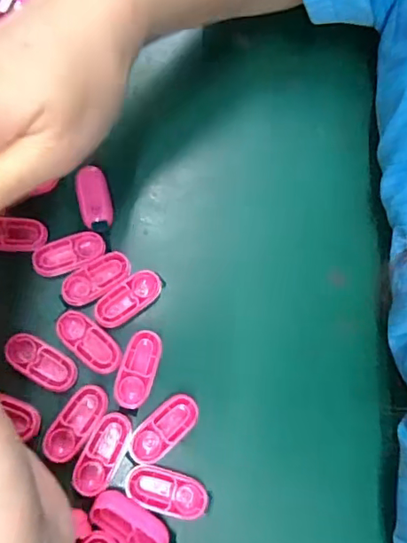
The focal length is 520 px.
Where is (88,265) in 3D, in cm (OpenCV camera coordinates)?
(-5.5, -0.4, 24.6)

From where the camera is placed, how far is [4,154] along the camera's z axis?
169 mm

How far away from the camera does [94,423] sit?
0.23 meters

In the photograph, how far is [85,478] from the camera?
0.742 ft

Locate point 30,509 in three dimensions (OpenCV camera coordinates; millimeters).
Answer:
(-46, 62, 142)

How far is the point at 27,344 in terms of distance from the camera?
0.24m

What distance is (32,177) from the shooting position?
17.5 centimetres

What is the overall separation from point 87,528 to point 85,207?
14.0 cm

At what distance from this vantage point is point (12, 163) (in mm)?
169

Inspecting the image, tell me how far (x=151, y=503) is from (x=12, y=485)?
10.0 centimetres

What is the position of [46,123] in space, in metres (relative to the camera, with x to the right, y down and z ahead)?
(-0.053, -0.050, 0.168)

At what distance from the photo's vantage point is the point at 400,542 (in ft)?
0.69

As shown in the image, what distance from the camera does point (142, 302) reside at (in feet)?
0.81

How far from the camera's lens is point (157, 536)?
219mm
